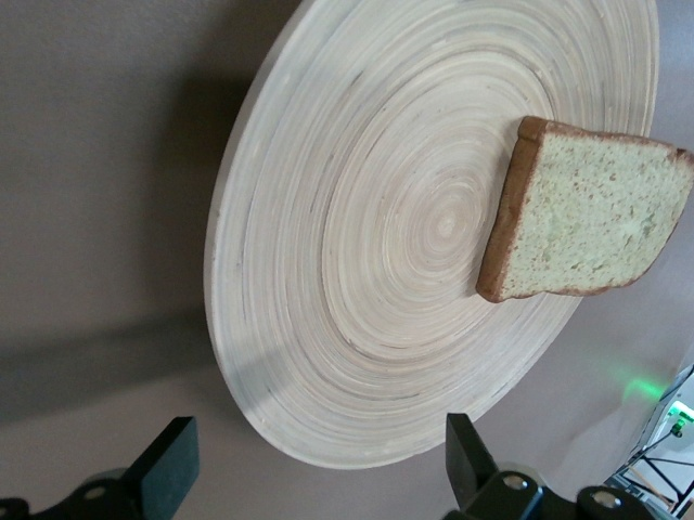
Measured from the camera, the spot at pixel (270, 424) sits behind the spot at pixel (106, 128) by 0.05 m.
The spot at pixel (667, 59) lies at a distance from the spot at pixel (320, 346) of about 0.36 m.
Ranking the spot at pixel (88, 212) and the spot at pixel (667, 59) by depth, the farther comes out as the spot at pixel (667, 59).
